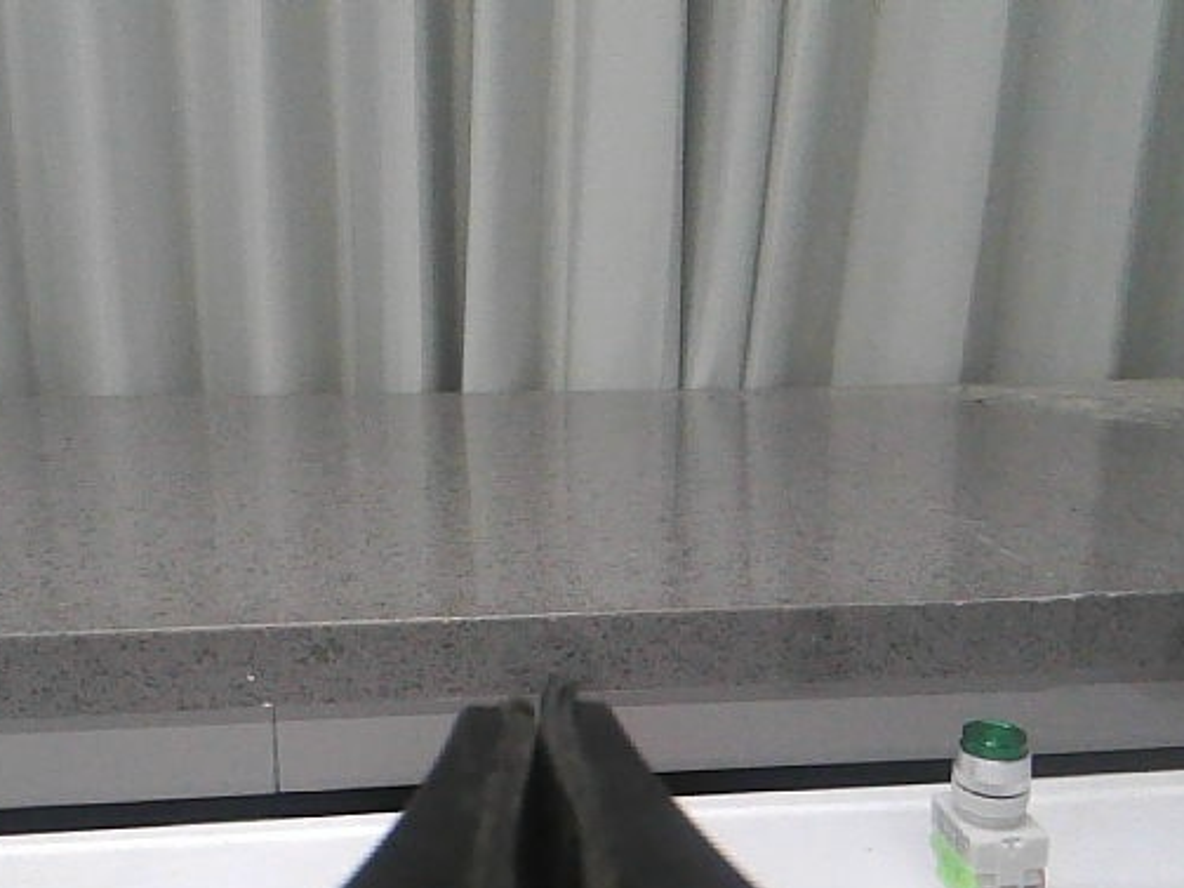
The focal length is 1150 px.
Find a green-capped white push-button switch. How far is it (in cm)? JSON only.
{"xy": [989, 832], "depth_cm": 43.1}
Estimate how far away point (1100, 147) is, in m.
1.150
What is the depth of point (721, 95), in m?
1.081
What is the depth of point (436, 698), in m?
0.524
